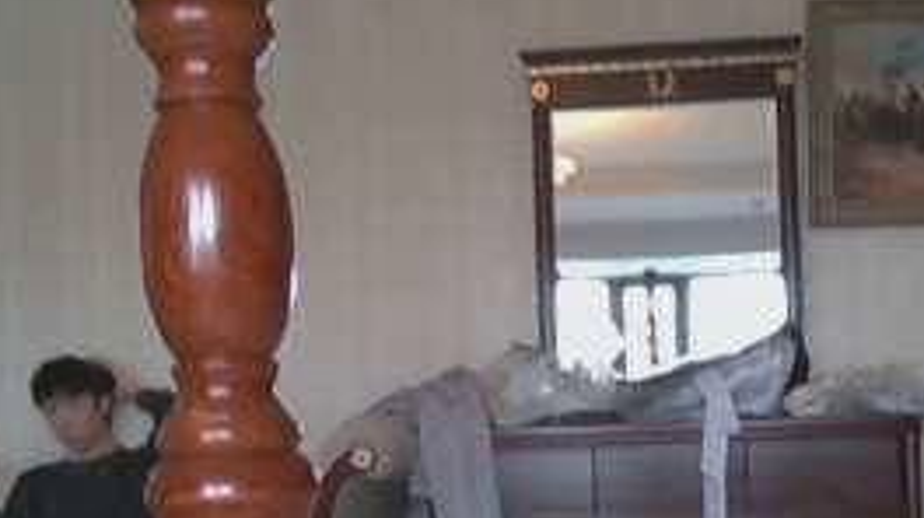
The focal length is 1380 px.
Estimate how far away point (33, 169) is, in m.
3.887
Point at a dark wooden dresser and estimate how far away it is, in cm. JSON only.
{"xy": [824, 491], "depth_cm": 321.7}
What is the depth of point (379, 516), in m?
3.274
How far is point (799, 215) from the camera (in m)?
3.685
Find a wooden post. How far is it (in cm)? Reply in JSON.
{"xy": [232, 488], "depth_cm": 70.8}
